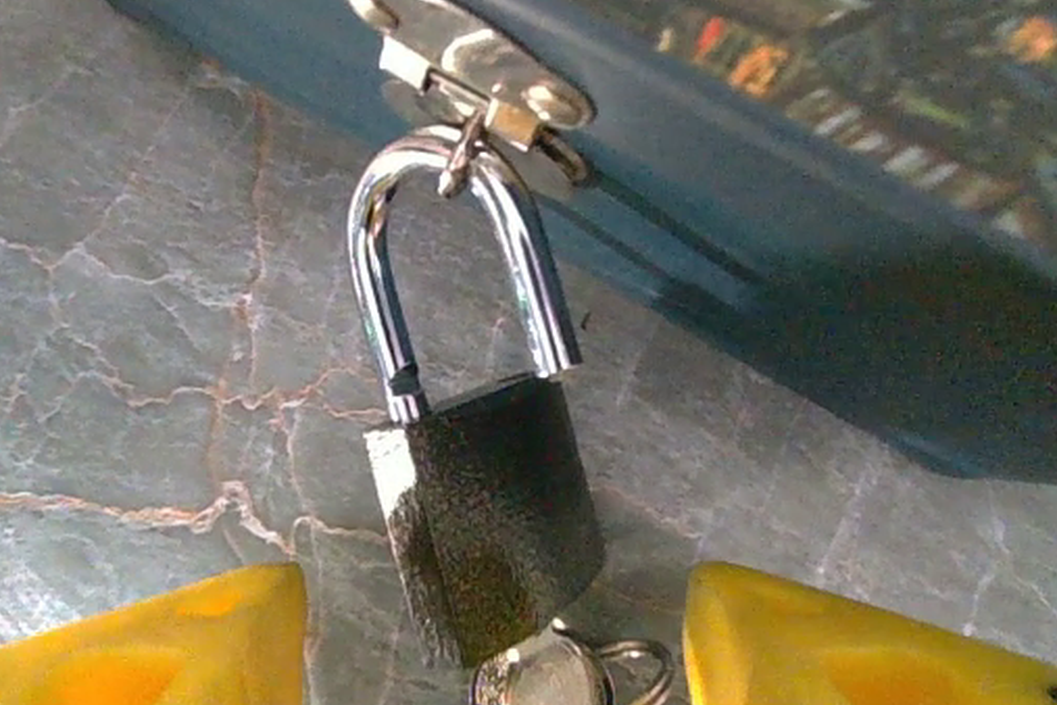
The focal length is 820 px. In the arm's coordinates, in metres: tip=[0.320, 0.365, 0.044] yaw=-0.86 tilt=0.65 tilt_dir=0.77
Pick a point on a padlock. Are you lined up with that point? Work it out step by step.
Padlock: at (497, 543)
Going straight down, the gripper lands at: (497, 602)
Offset right in the picture: about 0.000 m
Offset up in the picture: about 0.006 m
Picture right, in the arm's axes = (cos(yaw), sin(yaw)) = (cos(-0.86), sin(-0.86)) = (0.652, -0.758)
Picture up, in the arm's axes = (-sin(yaw), cos(yaw)) = (0.758, 0.652)
Move = offset right * picture right + offset up * picture up = 0.000 * (0.652, -0.758) + 0.006 * (0.758, 0.652) = (0.005, 0.004) m
Target = tip + move = (0.320, 0.365) + (0.005, 0.004) = (0.325, 0.369) m
Length of the move = sqrt(0.005^2 + 0.004^2) = 0.006 m
Lined up (within 0.02 m)? 0.006 < 0.02, so yes
